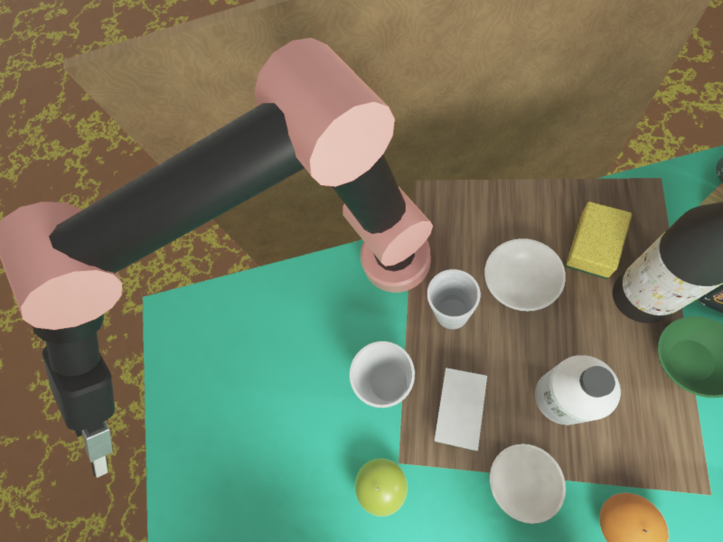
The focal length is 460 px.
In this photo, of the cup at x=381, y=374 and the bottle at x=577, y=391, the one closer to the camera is the bottle.
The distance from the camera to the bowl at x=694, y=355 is 23.2 in.
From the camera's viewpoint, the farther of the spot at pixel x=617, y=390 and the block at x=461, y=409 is the block at x=461, y=409.
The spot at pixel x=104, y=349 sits 69.6 in from the camera.
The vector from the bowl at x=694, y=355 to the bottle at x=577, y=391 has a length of 8.9 in.
